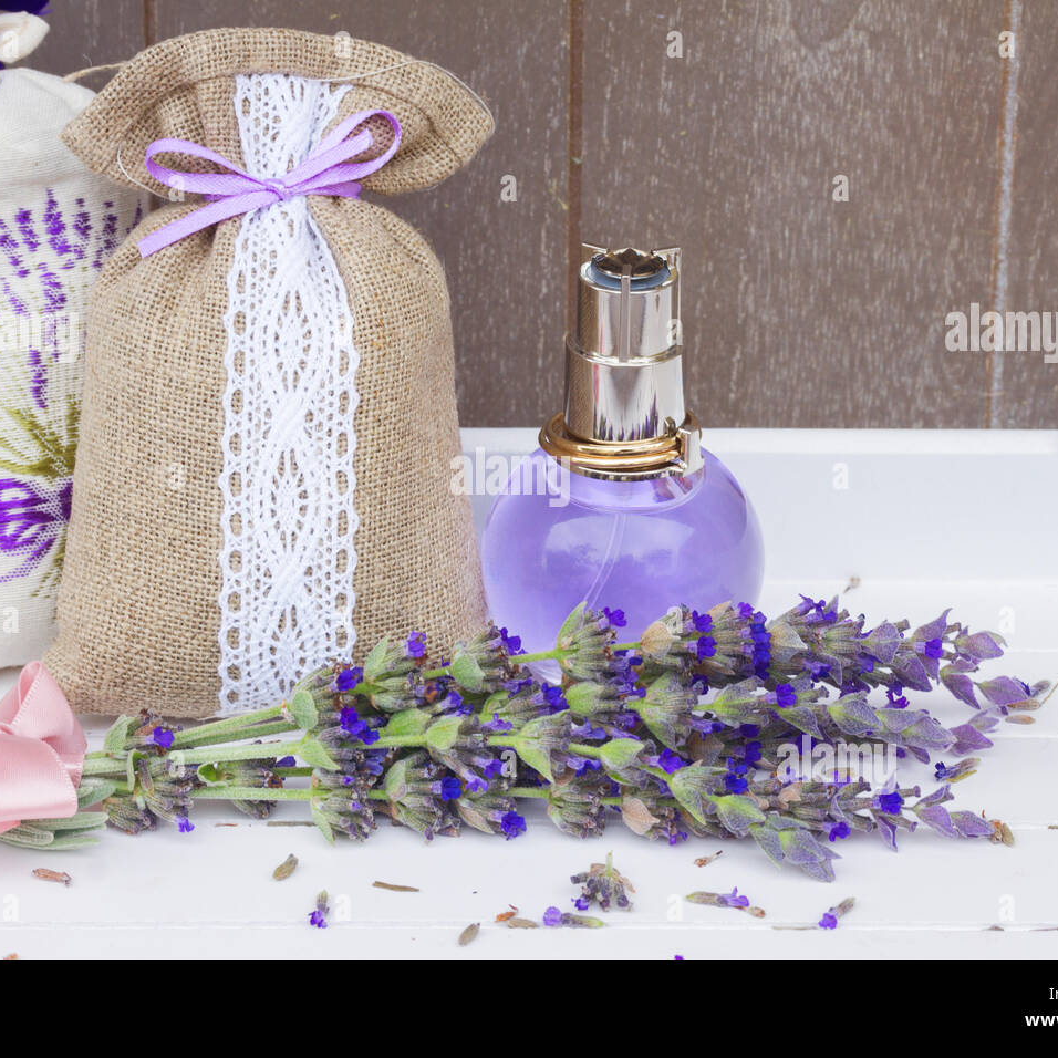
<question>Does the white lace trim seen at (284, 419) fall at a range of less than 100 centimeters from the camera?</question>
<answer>Yes.</answer>
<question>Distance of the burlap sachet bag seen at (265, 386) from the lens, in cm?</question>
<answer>44.2</answer>
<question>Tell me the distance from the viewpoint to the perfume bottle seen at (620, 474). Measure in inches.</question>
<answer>17.8</answer>
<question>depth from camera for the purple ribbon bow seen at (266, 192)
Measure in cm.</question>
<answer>45.1</answer>
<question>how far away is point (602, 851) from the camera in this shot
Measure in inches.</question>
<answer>16.7</answer>
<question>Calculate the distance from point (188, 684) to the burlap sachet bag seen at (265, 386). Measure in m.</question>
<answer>0.062</answer>
